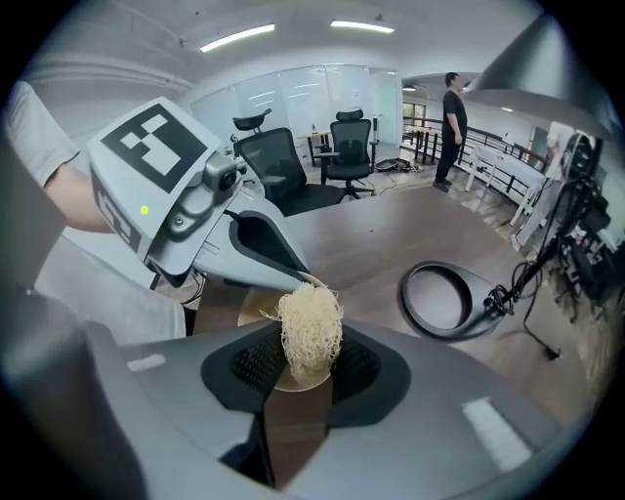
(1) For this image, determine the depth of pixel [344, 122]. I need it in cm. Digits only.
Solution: 147.5
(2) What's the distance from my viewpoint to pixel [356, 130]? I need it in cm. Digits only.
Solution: 145.7
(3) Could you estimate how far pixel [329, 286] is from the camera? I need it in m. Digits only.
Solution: 0.255
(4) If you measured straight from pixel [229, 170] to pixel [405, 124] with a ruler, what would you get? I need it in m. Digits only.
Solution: 5.297
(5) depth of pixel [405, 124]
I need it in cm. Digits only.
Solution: 306.4
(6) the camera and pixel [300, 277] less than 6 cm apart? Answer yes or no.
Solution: no
